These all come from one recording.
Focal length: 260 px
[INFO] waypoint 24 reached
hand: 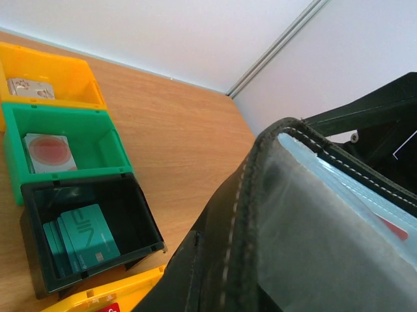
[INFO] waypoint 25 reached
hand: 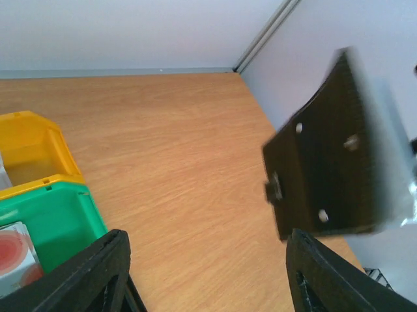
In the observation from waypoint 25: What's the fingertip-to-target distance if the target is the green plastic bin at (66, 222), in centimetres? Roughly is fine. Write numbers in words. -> Thirty-seven centimetres.
